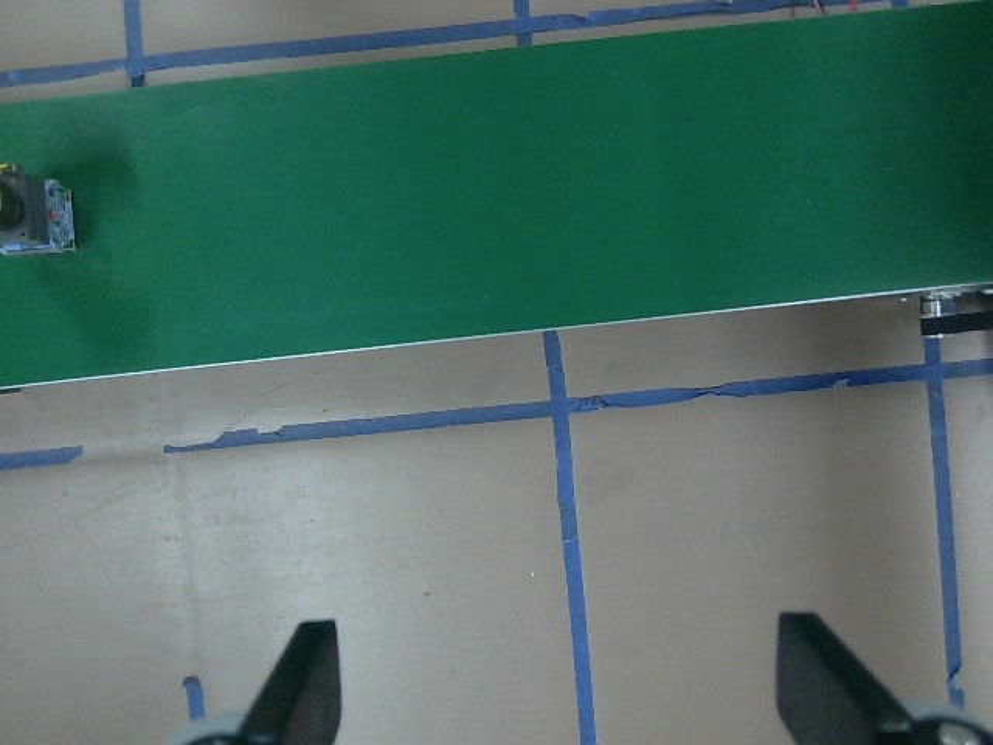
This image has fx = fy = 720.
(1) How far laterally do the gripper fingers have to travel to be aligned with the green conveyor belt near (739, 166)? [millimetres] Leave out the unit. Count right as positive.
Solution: 114
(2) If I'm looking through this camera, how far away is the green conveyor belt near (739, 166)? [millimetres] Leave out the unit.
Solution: 381
